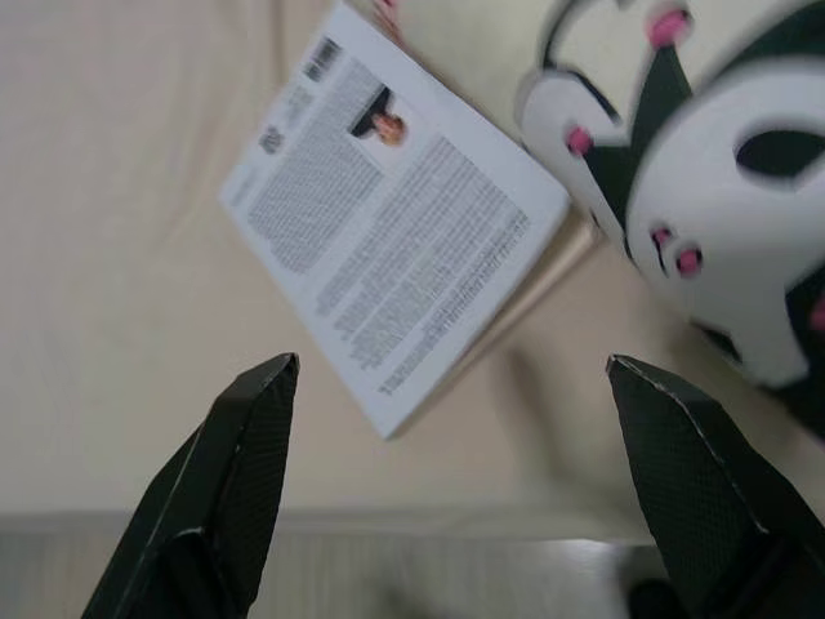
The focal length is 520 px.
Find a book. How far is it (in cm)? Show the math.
Location: (393, 226)
Edge pixels: (294, 305), (465, 103)
Apparent size = √((465 − 294)² + (305 − 103)²) = 265 px
True size ≈ 12.5 cm
Depth = focal length × true size / apparent size = 520 × 12.5 / 265 = 24.5 cm
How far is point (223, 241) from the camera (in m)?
0.303
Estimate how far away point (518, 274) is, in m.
0.211
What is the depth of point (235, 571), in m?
0.072
